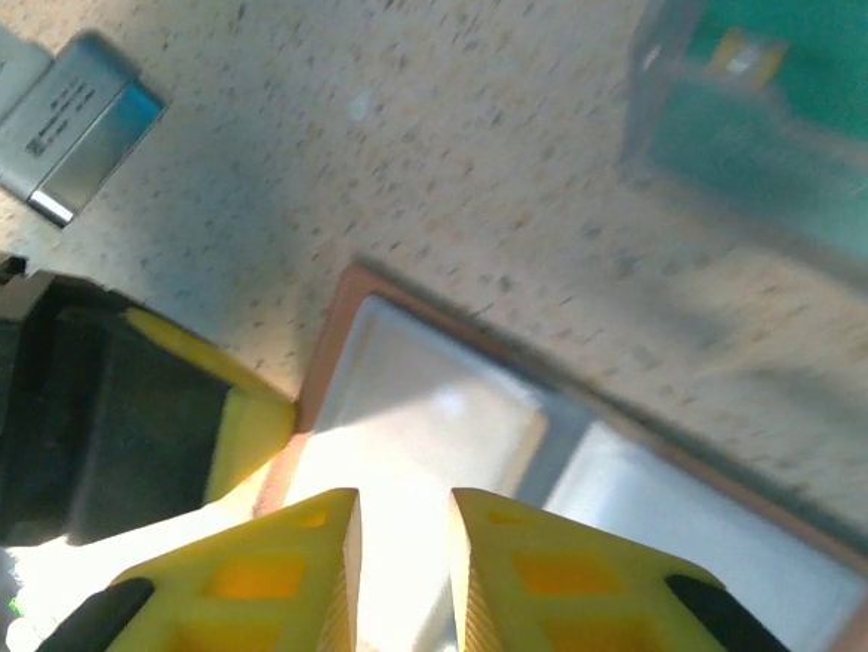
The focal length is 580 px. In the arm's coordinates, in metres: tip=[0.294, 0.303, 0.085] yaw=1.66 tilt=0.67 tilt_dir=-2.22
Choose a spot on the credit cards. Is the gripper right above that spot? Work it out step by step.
Credit cards: at (757, 76)
Going straight down, the gripper lands at: (529, 432)
Error right in the image ≈ 0.049 m
Error up in the image ≈ 0.075 m
Image right, in the arm's axes = (cos(yaw), sin(yaw)) = (cos(1.66), sin(1.66)) = (-0.089, 0.996)
Image up, in the arm's axes = (-sin(yaw), cos(yaw)) = (-0.996, -0.089)
Move = error right × image right + error up × image up = 0.049 × (-0.089, 0.996) + 0.075 × (-0.996, -0.089) = (-0.079, 0.042) m
Target = tip + move = (0.294, 0.303) + (-0.079, 0.042) = (0.215, 0.345) m
Distance to move = √((-0.079)² + 0.042²) = 0.089 m
Lined up (within 0.02 m)? 0.089 ≥ 0.02, so no
